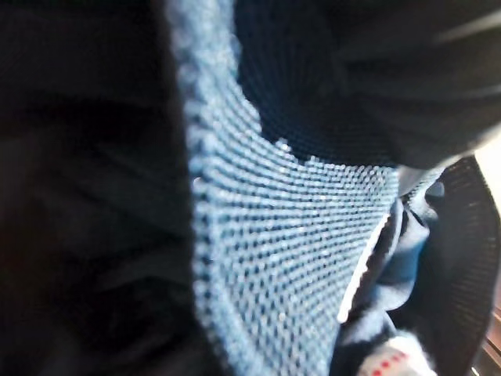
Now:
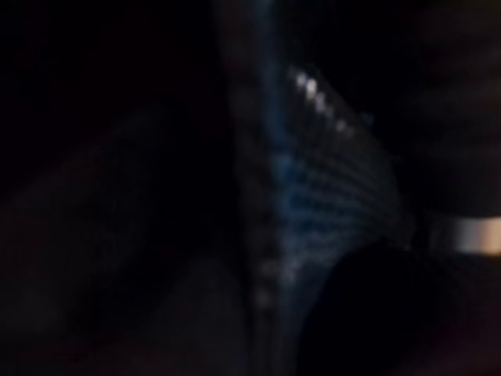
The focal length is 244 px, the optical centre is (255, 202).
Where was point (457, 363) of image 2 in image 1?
on the gripper
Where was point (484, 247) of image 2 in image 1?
out of view
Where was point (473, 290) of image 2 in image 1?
on the gripper
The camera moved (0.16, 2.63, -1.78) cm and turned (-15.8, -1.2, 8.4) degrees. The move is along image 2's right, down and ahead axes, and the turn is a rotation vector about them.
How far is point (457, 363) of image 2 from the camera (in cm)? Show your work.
Same point in image 1: it moves with the camera, so can't triangulate
Depth ≈ 3.8 cm
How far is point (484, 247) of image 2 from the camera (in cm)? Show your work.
Same point in image 1: out of view, so can't triangulate
Depth ≈ 12.4 cm
